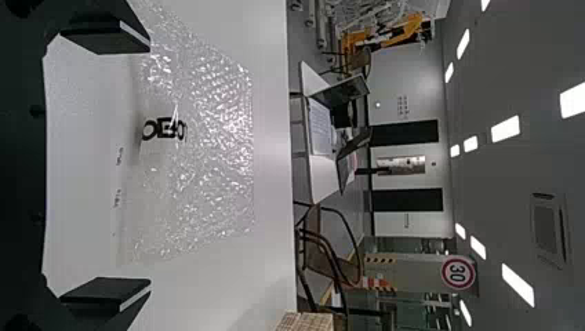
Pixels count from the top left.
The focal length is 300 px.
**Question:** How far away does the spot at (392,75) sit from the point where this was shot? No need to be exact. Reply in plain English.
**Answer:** Around 716 centimetres.

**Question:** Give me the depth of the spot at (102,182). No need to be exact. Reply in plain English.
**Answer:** The depth is 25 centimetres.

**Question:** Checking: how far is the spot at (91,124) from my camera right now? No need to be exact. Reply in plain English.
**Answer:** 24 centimetres or so.

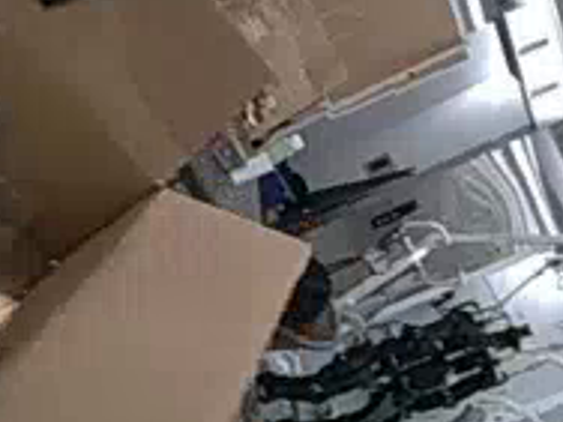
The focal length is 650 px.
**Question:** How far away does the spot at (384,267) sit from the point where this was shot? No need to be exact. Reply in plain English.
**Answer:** Around 384 centimetres.

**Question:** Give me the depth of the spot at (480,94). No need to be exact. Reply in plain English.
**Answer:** The depth is 537 centimetres.

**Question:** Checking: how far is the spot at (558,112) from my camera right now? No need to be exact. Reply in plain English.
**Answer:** 470 centimetres or so.

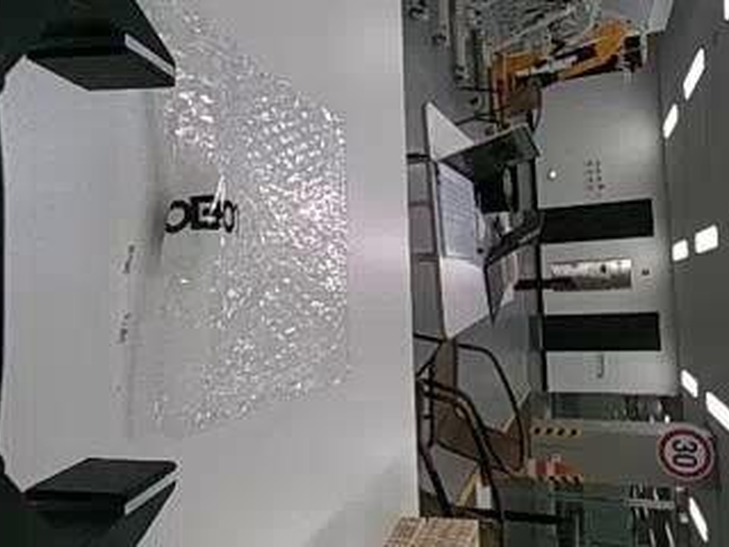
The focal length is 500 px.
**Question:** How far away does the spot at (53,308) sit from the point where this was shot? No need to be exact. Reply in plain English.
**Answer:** Around 24 centimetres.

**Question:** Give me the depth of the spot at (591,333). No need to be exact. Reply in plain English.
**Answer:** The depth is 658 centimetres.

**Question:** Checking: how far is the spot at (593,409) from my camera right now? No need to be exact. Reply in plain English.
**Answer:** 669 centimetres or so.

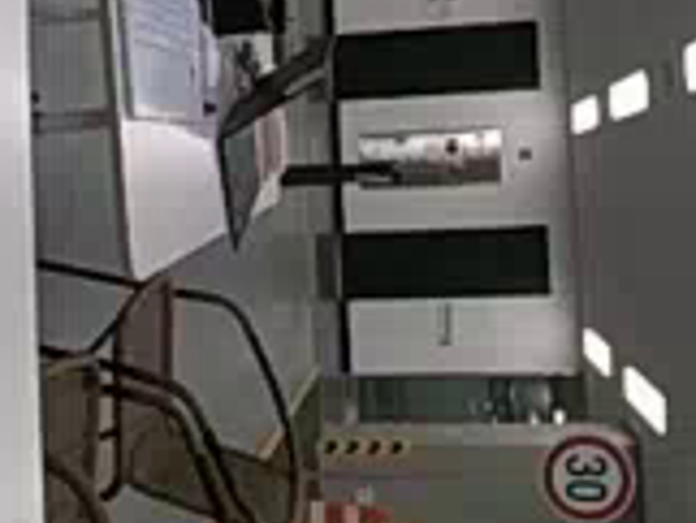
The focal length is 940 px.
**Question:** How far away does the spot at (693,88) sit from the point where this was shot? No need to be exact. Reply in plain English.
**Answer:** Around 526 centimetres.

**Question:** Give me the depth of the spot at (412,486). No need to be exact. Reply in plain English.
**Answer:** The depth is 641 centimetres.

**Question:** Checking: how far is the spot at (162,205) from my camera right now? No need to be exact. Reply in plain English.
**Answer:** 128 centimetres or so.

